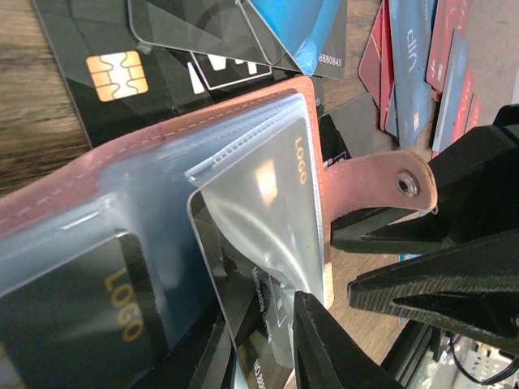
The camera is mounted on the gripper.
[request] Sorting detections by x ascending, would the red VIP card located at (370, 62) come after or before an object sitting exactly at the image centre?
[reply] after
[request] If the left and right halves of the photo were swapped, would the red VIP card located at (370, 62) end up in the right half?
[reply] no
